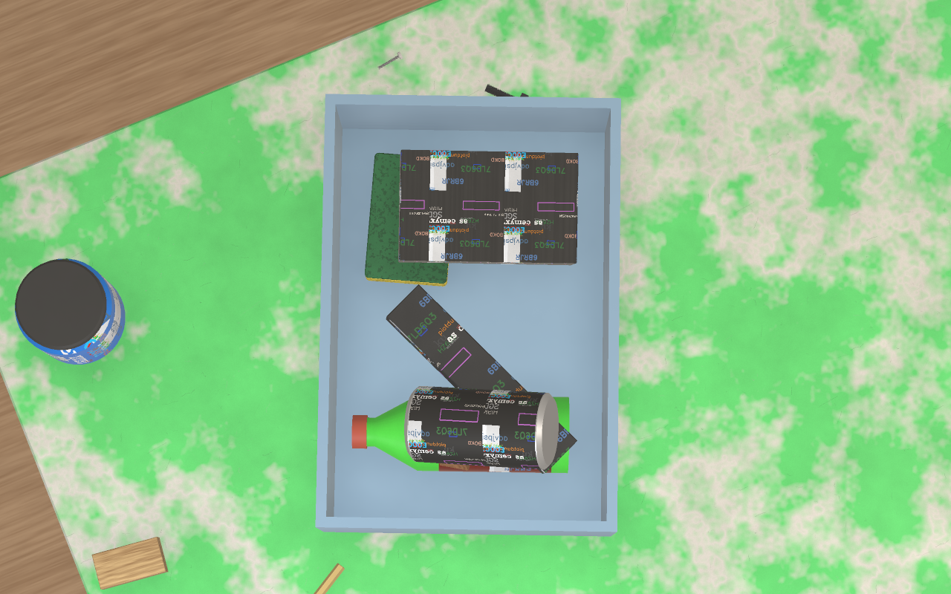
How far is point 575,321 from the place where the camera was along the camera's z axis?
7.997 ft

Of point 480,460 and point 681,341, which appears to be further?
point 681,341

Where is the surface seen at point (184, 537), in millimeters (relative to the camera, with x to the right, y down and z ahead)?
(-264, 218, 2418)

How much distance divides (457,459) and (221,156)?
0.39 m

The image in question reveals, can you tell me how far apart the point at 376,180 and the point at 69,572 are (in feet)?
3.16

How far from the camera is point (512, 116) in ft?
7.83

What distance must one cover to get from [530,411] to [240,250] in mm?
353

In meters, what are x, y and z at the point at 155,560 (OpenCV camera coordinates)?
(-0.287, 0.237, 2.393)

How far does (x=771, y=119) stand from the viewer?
8.080 ft

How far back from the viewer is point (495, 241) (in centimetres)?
236.2

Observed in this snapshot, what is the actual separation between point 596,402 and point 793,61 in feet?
1.20

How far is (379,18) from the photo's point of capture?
327.1 centimetres

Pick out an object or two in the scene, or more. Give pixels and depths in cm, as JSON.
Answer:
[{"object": "block", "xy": [129, 563], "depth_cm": 239.3}, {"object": "box", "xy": [488, 207], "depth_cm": 236.2}]

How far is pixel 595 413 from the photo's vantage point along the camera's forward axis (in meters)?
2.43

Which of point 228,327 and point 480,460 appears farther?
point 228,327

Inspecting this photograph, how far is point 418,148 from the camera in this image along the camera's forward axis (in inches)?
96.76

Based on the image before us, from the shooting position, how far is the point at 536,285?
2442 millimetres
